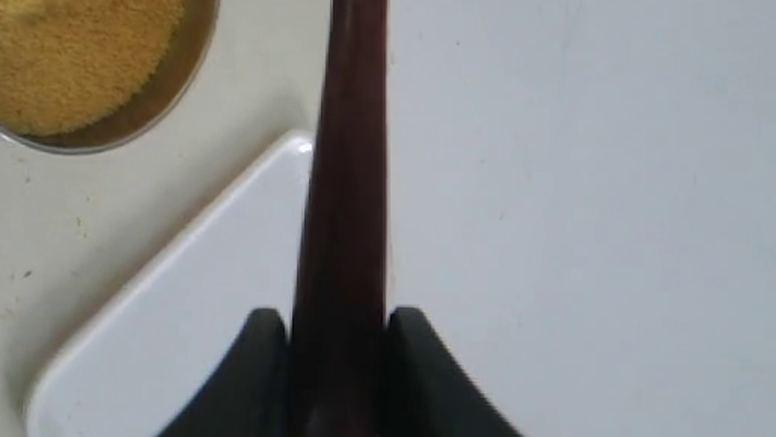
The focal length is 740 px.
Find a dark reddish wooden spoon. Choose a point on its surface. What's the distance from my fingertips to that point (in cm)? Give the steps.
Where the fingertips would meet: pixel (335, 360), depth ≈ 12.0 cm
Dark reddish wooden spoon: pixel (339, 290), depth ≈ 10.7 cm
Forward = object depth - fingertip depth = 10.7 - 12.0 = -1.3 cm
Right of the fingertips ≈ 0.1 cm
Down from the fingertips ≈ -1.4 cm
Total distance = sqrt(forward^2 + right^2 + down^2) = sqrt((-1.3)^2 + 0.1^2 + (-1.4)^2) = 1.9 cm
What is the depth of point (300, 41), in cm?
50.9
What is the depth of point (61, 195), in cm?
36.1
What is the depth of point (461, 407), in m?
0.087
